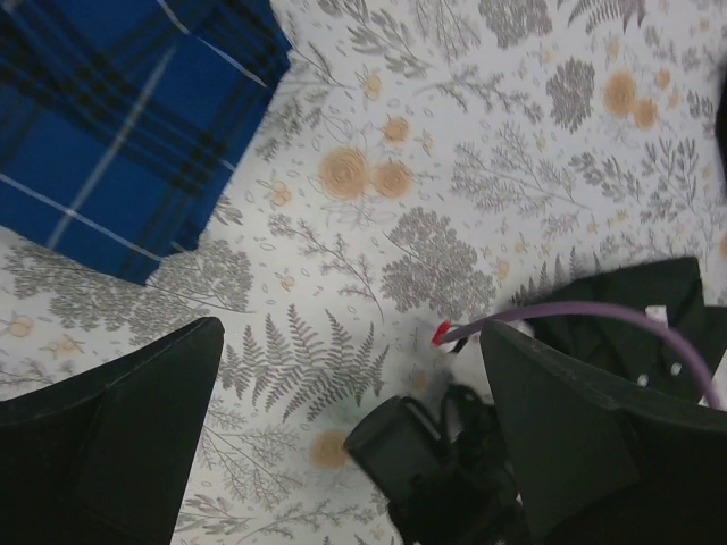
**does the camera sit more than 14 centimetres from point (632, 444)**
No.

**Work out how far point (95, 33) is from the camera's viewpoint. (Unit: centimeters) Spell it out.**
Twenty-two centimetres.

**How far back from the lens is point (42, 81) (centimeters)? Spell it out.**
Twenty-three centimetres.

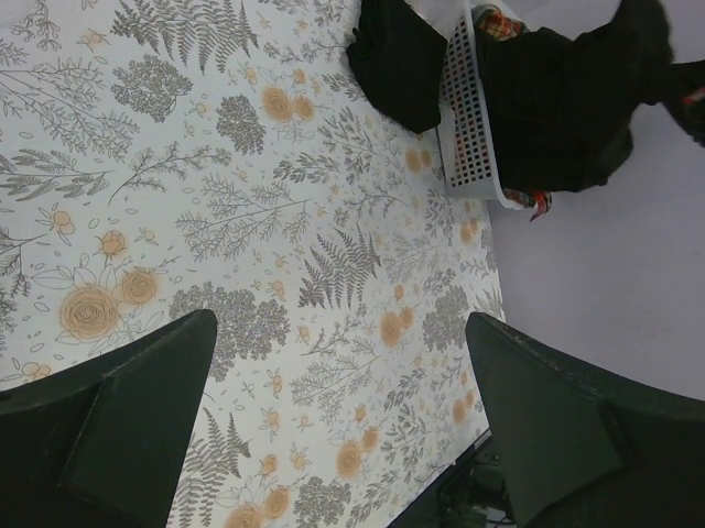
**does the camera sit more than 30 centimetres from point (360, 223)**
Yes.

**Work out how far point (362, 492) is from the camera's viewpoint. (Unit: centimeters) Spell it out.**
Fifty-one centimetres.

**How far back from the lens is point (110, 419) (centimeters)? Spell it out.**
Eight centimetres.

